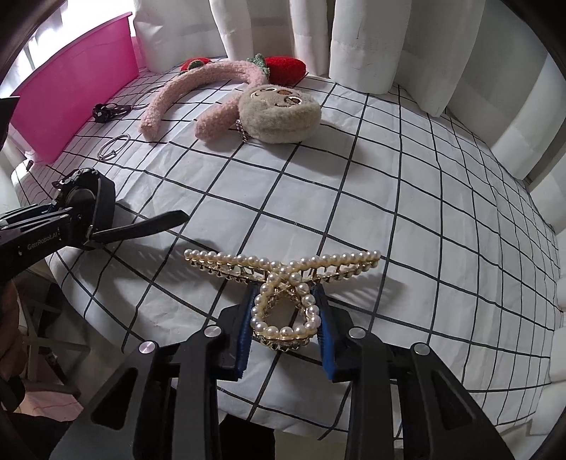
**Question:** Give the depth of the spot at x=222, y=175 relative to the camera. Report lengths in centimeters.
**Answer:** 16.4 cm.

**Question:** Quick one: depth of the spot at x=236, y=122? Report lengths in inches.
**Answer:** 7.0 in.

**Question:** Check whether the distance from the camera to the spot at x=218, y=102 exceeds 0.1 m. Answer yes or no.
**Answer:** Yes.

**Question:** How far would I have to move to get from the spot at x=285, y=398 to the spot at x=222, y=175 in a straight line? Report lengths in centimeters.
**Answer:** 16.2 cm.

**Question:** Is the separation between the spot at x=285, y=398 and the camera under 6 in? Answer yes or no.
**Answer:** Yes.

